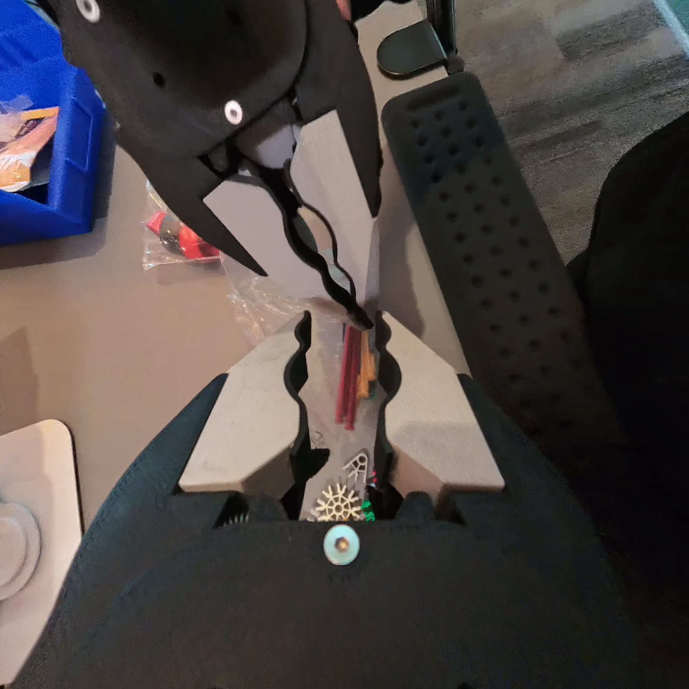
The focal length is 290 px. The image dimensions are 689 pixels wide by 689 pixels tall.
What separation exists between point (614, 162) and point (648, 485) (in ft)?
5.411

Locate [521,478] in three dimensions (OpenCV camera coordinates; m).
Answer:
(0.039, 0.029, 0.063)

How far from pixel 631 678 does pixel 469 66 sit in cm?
204.7

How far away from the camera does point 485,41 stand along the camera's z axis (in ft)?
4.682

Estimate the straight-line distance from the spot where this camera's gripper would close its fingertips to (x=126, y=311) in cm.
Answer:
29.6

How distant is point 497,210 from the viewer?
25.6 centimetres

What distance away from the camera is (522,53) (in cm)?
138.5

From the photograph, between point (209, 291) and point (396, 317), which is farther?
point (209, 291)

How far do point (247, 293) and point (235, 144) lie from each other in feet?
0.645

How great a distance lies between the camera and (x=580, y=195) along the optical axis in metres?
1.232

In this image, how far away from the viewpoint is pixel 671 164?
0.171m

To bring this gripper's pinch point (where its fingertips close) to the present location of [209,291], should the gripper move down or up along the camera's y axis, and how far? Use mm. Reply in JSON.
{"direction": "up", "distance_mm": 42}

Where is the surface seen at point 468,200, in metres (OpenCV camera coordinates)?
(0.113, -0.130, 0.262)

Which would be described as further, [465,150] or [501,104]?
[501,104]

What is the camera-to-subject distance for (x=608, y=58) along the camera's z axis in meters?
1.319

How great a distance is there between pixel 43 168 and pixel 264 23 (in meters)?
0.393

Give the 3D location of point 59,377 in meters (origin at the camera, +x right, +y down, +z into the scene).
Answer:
(-0.316, 0.036, 0.320)

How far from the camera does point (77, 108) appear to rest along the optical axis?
12.74 inches

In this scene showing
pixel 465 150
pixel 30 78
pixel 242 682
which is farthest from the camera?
pixel 30 78

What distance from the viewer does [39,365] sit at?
326 millimetres

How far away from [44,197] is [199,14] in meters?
0.376

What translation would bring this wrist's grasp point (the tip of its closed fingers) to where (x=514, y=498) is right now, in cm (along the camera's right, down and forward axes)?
(3.5, 4.7, -9.2)

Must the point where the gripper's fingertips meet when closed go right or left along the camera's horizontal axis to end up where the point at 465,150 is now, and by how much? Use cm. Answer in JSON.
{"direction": "right", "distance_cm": 11.3}

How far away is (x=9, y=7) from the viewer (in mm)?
289

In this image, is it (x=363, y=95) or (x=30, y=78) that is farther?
(x=30, y=78)

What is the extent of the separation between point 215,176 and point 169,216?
21.6 cm

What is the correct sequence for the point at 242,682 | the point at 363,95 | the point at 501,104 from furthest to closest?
the point at 501,104, the point at 363,95, the point at 242,682
